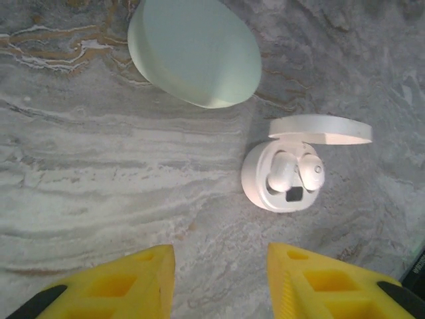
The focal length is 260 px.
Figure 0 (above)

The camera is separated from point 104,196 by 0.105 meters.
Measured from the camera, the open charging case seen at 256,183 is 0.133 meters away.
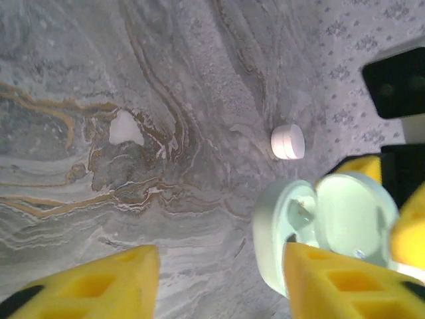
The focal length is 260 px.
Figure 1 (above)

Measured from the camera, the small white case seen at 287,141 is 0.290 meters away.
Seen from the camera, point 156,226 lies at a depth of 0.147 meters.
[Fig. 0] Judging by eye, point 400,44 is 0.286 meters from the camera.
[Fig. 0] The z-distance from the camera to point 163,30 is 0.092 meters.
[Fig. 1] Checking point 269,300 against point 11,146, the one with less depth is point 11,146.
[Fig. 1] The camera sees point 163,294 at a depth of 0.148 meters.
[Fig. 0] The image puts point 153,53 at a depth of 0.092 meters.
